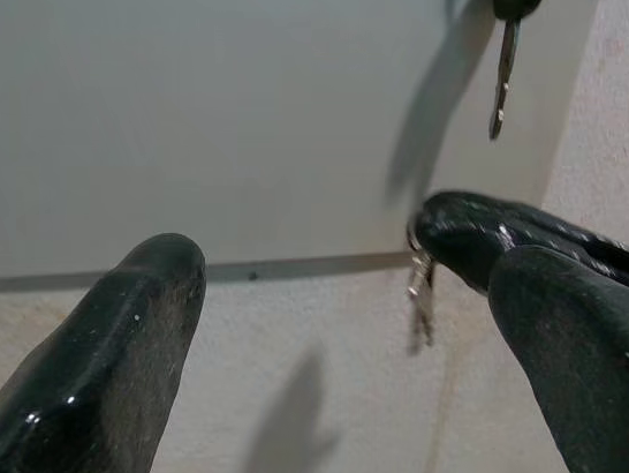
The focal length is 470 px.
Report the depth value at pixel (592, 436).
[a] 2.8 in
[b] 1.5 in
a
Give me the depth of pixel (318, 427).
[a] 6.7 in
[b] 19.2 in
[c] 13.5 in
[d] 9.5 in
d
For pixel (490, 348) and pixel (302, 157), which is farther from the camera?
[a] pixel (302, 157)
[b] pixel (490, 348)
b
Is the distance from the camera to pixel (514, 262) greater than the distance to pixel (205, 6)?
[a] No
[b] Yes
a
